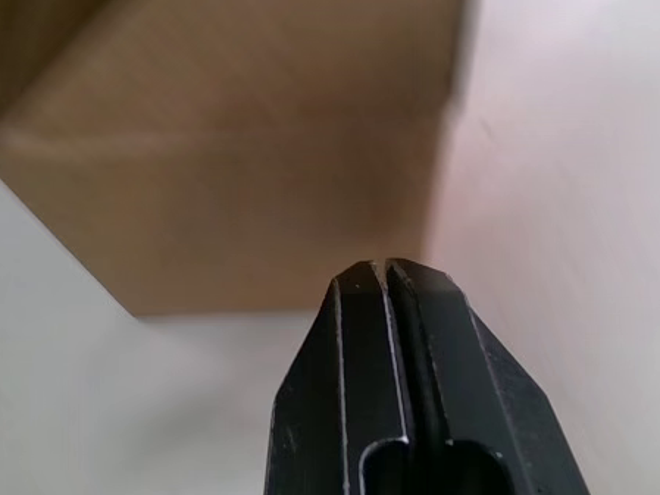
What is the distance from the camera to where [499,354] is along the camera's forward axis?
7.0 cm

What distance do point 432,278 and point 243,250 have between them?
40 mm

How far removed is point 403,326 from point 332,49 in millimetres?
37

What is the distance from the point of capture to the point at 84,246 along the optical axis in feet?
0.343

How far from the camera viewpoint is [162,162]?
9.0 cm

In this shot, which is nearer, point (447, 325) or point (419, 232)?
point (447, 325)

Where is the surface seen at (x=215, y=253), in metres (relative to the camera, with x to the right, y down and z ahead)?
(-0.022, 0.001, 0.107)

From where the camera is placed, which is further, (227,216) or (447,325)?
(227,216)

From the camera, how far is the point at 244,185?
3.62 inches

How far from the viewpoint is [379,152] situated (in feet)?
0.281

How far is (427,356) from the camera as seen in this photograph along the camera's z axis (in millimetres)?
66

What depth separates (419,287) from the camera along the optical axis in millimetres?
76

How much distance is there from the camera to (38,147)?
0.089m

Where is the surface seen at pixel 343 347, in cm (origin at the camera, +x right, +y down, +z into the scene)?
(0.1, 1.2, 6.7)

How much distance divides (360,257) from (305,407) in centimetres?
4.8

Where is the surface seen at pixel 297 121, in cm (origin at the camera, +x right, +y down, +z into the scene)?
(-0.5, -1.8, 8.3)

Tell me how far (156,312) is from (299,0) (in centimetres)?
8.1

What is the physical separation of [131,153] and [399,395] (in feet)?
0.184

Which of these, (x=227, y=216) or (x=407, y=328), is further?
(x=227, y=216)

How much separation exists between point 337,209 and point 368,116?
0.019 meters

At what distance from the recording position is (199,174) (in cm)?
9.1
